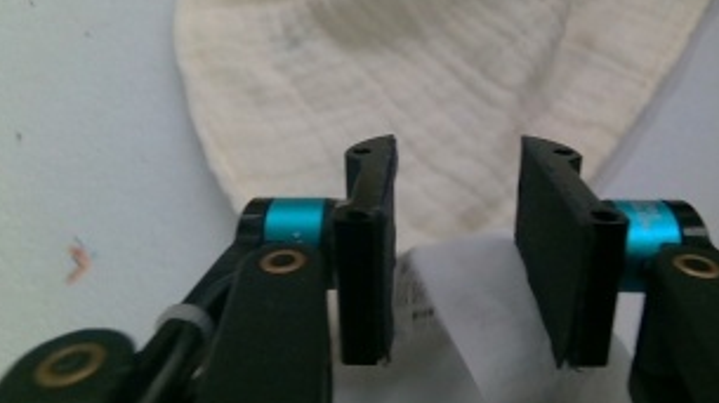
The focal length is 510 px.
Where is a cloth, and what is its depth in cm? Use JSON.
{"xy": [458, 10], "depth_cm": 19.2}
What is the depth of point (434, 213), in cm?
15.7
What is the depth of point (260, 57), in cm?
18.9
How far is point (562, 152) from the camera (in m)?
0.105
